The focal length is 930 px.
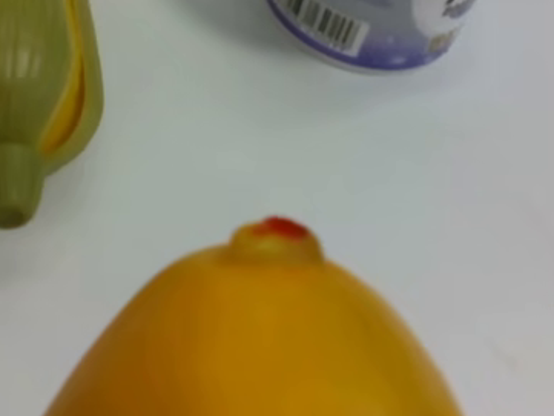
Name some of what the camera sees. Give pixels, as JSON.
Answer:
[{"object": "mango", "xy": [260, 398]}]

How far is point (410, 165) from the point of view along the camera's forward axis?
253 millimetres

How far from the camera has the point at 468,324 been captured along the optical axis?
22.4cm

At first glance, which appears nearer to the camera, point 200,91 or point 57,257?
point 57,257

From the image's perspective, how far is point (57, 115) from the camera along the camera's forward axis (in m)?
0.192

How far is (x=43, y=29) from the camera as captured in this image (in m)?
0.194

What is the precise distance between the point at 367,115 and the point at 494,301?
0.063 meters

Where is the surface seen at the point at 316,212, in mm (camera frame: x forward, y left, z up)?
(232, -10, -1)

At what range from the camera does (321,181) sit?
239 millimetres

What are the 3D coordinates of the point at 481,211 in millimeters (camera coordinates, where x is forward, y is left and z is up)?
(249, -54, -1)

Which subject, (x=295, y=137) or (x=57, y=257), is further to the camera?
(x=295, y=137)

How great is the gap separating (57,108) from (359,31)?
0.100m

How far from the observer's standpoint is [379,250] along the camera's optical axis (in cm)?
23.0

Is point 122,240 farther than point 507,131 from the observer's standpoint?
No

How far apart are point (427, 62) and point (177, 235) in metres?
0.106

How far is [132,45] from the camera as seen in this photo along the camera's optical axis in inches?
9.88

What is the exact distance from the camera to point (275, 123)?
0.813ft

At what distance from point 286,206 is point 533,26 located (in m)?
0.128
